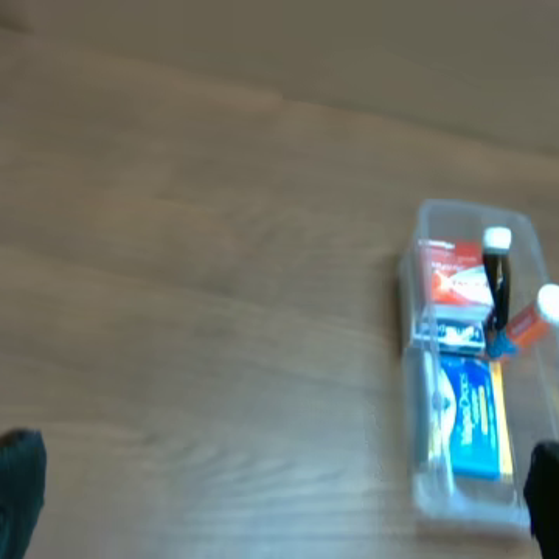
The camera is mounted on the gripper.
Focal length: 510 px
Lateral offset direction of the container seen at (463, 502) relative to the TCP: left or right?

It's right for the container.

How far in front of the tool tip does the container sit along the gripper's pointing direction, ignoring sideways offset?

About 216 mm.

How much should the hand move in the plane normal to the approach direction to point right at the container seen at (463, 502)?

Go 145 mm to the right and 267 mm down.

